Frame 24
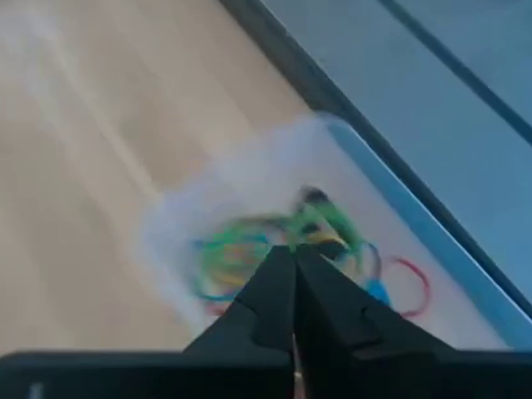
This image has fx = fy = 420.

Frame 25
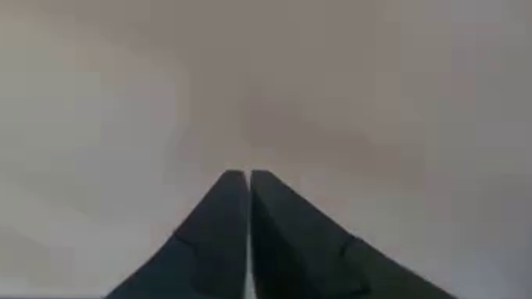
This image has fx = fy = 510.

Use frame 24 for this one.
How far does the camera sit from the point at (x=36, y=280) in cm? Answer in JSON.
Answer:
{"value_cm": 25.7}
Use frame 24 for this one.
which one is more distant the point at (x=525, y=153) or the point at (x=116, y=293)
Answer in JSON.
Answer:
{"value": "point at (x=525, y=153)"}
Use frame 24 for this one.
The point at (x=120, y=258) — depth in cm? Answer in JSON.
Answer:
{"value_cm": 27.4}
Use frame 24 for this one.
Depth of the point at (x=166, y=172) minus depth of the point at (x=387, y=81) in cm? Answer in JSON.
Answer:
{"value_cm": -101.0}
